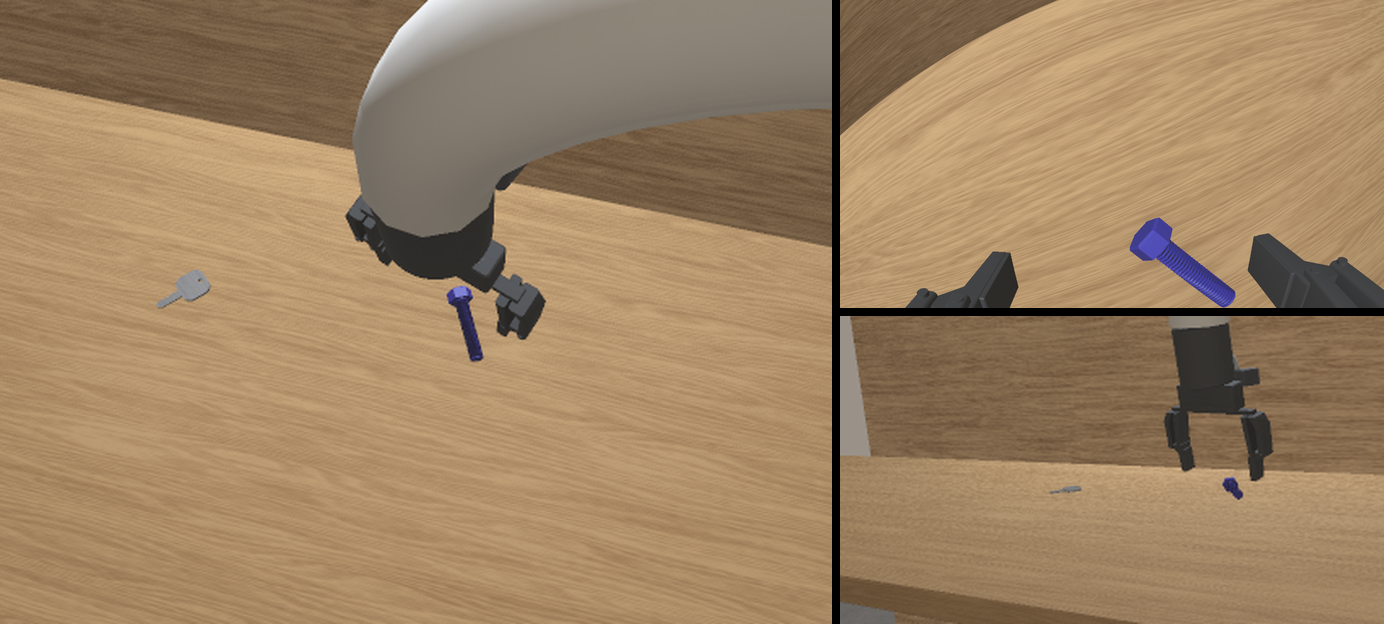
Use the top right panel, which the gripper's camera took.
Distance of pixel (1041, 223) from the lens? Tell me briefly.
13.8cm, roughly.
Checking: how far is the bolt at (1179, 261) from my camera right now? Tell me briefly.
About 12.5cm from the camera.
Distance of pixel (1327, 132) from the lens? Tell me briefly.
Depth: 14.1cm.
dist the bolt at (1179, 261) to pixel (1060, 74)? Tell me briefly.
Around 11.0cm.
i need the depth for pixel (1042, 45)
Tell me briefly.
Depth: 13.7cm.
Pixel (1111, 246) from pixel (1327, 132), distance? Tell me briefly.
~15.0cm
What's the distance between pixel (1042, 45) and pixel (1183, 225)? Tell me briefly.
~12.0cm
